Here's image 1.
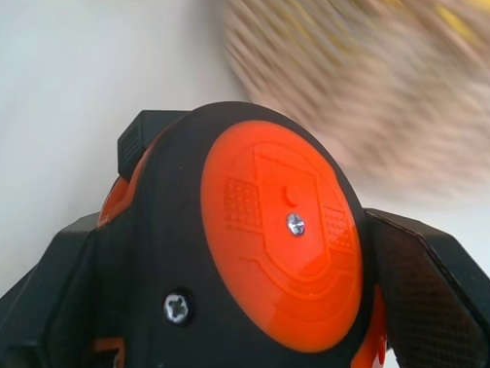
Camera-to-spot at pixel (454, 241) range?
7.6 cm.
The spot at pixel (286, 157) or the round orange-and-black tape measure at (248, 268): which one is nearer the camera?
It looks like the round orange-and-black tape measure at (248, 268) is nearer.
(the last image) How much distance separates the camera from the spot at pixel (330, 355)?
Close to 7.7 cm.
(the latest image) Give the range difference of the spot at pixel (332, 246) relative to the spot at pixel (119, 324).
Around 2.3 cm deeper.
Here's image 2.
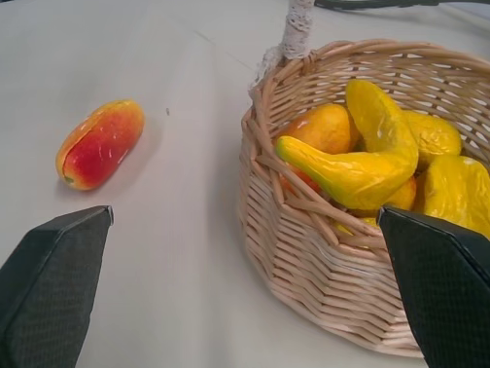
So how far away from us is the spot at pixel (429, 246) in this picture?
Looks like 8.2 cm.
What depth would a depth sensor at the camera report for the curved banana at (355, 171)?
About 21.6 cm from the camera.
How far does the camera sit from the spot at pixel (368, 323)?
22.6 cm or so.
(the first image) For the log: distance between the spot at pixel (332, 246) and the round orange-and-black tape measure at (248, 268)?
About 2.4 cm apart.
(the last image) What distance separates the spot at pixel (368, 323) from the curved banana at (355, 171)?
8.9 cm
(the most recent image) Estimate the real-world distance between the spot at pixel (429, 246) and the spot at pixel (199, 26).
Somewhere around 50.6 cm.
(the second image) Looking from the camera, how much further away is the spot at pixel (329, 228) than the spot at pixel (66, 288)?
Roughly 11.8 cm farther from the camera.
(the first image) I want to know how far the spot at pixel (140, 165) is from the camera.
Around 7.7 cm.
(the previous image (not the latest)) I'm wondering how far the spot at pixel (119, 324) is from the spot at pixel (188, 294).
approx 1.3 cm
